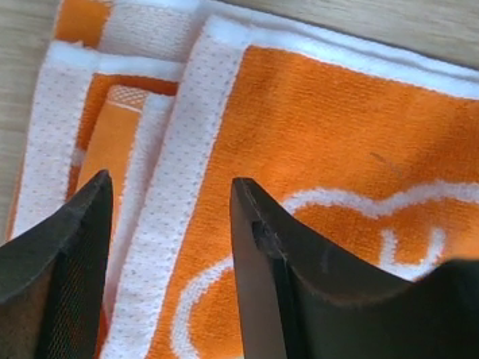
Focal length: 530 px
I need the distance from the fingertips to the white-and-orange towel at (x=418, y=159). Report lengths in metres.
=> 0.099
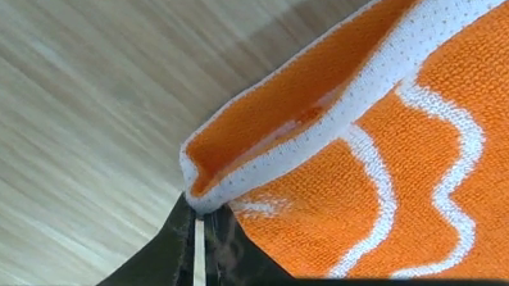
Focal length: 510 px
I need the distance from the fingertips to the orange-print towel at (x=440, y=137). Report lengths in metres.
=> 0.072
